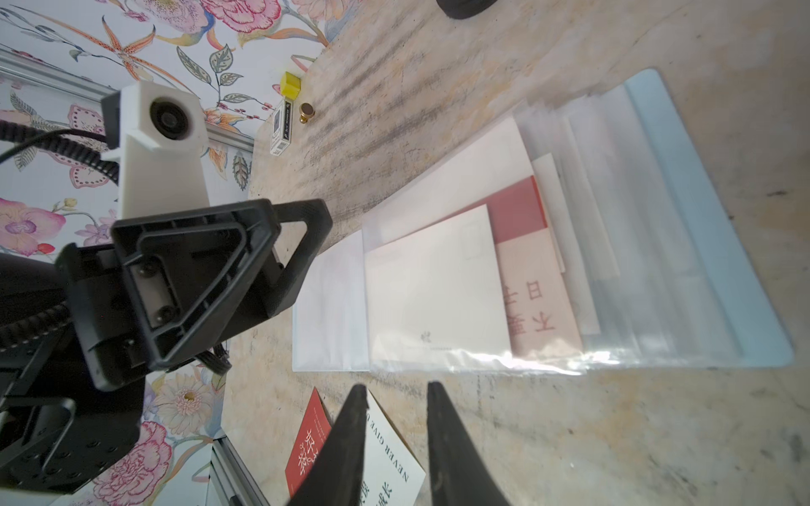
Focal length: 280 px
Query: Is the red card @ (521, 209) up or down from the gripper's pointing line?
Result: up
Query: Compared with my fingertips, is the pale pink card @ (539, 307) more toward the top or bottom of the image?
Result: top
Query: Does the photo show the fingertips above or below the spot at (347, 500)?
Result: above
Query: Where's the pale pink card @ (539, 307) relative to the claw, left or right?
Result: right
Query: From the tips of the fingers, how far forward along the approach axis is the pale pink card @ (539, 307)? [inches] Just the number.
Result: 2.4
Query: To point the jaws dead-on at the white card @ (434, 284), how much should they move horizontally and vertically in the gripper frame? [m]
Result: right by 0.028, down by 0.034
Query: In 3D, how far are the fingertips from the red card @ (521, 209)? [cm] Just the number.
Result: 12.5
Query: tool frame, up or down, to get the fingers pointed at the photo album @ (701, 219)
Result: up
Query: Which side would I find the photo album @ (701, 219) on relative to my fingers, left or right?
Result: right
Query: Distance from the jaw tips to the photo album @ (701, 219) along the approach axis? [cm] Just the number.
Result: 6.7
